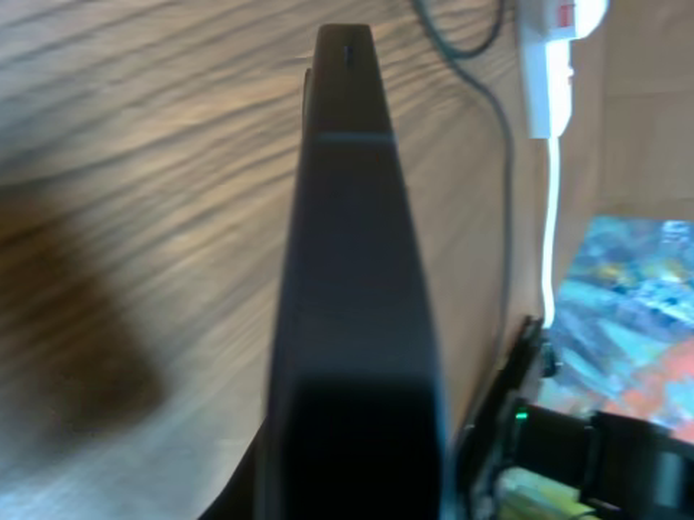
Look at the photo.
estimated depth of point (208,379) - 18.8 centimeters
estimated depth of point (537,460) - 42.1 centimeters
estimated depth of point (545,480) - 41.7 centimeters
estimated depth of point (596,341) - 102.7 centimeters
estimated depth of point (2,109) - 11.7 centimeters
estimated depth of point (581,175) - 72.9 centimeters
